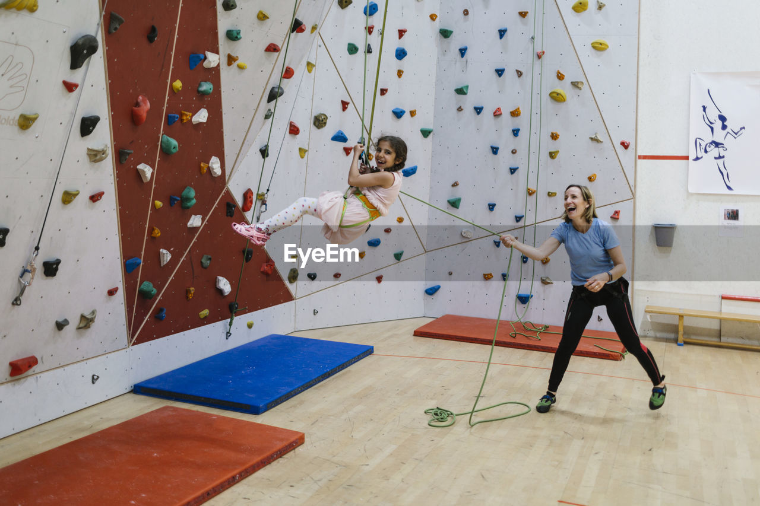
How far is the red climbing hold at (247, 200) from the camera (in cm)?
429.7
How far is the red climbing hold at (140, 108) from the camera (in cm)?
331.8
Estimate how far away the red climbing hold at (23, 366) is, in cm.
289.3
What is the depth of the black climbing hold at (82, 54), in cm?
293.8
